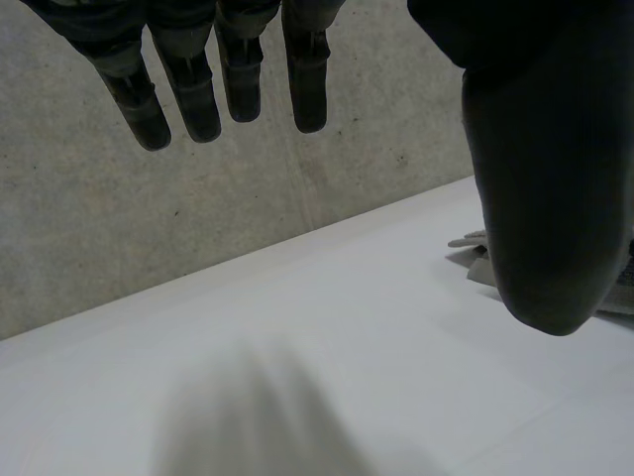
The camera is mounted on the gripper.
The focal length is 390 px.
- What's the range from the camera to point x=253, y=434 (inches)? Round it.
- The depth of point x=253, y=434 is 8 inches.
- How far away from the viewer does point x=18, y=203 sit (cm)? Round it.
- The camera sees point x=18, y=203 at a depth of 54 centimeters.
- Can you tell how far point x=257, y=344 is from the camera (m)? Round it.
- Point x=257, y=344 is at a depth of 0.31 meters.
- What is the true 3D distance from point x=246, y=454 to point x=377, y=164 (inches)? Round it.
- The distance of point x=246, y=454 from point x=377, y=164 is about 24 inches.
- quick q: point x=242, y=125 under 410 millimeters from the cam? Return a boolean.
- false
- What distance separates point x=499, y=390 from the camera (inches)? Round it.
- The distance between the lens and point x=499, y=390 is 8 inches.
